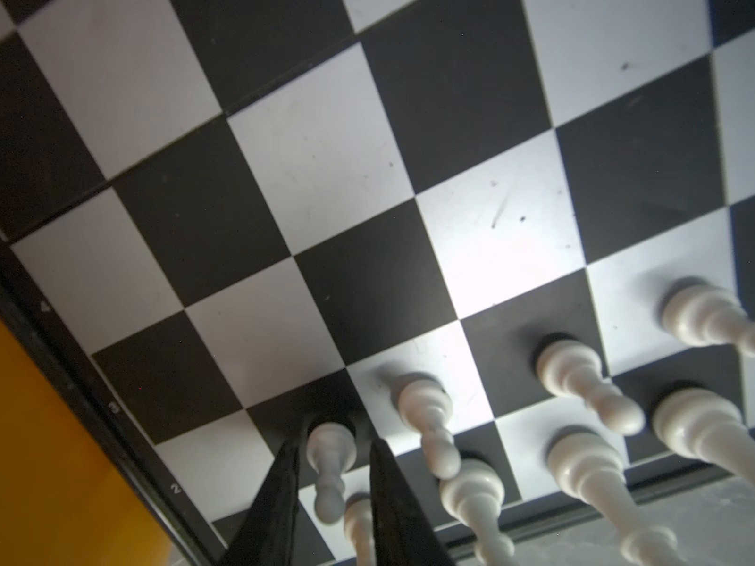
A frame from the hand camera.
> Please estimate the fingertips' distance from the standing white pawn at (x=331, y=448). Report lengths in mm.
Close to 3 mm.
